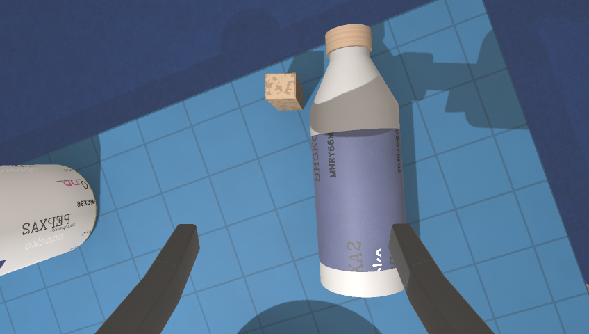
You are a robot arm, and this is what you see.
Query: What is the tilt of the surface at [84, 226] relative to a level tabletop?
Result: approximately 90°
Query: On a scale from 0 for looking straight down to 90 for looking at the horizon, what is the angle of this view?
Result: approximately 7°
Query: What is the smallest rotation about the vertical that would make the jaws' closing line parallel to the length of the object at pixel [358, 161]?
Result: approximately 86°
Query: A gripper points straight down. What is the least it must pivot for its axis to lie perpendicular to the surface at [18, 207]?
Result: approximately 90°
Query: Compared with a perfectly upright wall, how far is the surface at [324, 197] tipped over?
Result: approximately 39°
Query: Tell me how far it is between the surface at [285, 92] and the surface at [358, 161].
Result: approximately 6 cm
